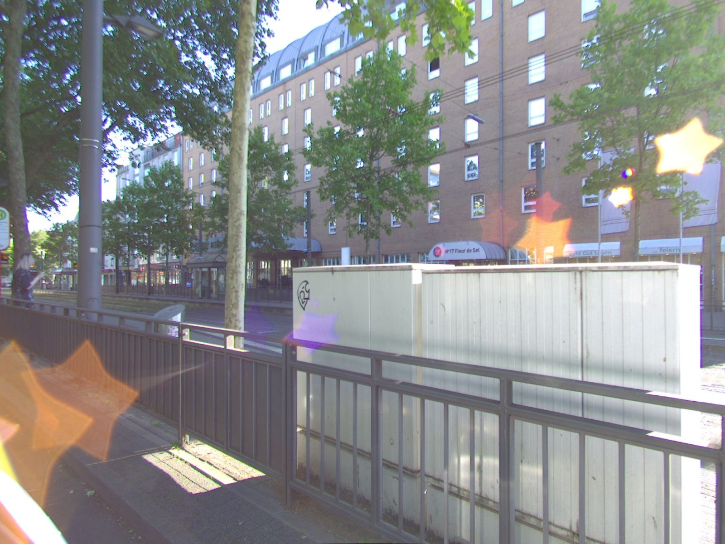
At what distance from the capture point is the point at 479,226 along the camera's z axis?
1260 inches

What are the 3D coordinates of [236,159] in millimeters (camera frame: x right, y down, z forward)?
(-1162, -1016, 4217)

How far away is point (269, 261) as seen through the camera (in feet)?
165

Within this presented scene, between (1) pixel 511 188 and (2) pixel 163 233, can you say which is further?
(2) pixel 163 233

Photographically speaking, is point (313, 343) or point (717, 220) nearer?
point (313, 343)

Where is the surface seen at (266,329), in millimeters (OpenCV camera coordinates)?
(-3259, 1904, 15445)

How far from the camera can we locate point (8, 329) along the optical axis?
354 inches

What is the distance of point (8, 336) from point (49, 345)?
3196 mm

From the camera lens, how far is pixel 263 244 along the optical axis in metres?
32.5

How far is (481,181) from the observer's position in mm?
31877

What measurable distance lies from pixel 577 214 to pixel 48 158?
27674 mm

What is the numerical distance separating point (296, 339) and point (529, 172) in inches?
892

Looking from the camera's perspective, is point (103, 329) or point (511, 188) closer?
point (103, 329)

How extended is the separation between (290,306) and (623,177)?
12257 millimetres

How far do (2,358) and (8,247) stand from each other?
8.90 metres

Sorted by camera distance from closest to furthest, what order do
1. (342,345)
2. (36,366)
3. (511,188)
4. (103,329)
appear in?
(103,329)
(36,366)
(342,345)
(511,188)

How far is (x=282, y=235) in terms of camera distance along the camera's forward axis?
99.1 feet

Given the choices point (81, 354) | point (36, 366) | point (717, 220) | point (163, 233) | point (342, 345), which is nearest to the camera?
point (81, 354)

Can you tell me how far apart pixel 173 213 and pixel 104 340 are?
36291mm

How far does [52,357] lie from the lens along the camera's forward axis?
6.55m

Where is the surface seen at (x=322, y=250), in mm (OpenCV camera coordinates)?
(-3870, -2061, 44077)

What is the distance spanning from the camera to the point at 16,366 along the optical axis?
7.32 metres

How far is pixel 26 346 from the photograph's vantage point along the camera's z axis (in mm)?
7815
